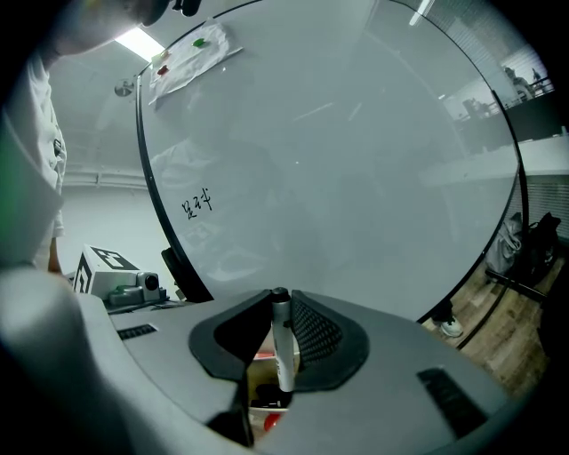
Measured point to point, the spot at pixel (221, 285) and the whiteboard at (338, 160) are 21 centimeters apart.
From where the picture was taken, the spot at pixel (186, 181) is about 15 centimeters away.
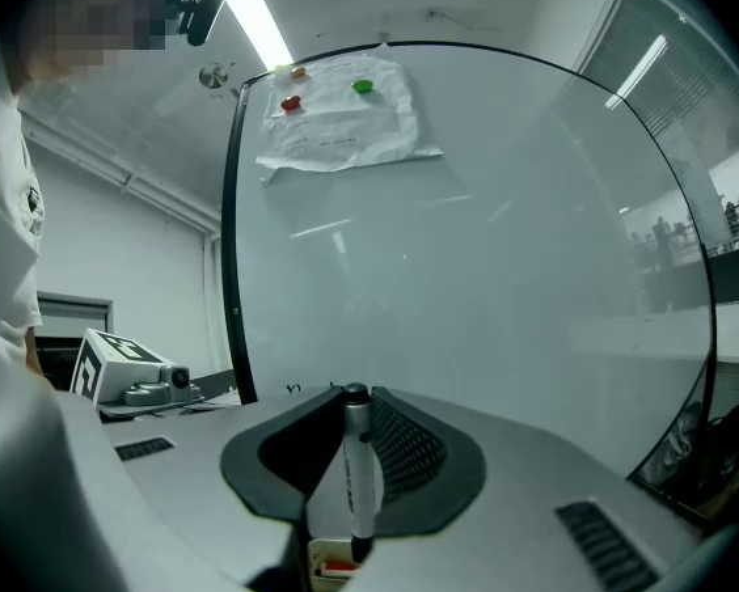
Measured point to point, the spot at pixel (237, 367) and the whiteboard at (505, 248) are 28 centimeters apart.
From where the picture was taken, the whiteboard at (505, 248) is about 16 centimeters away.
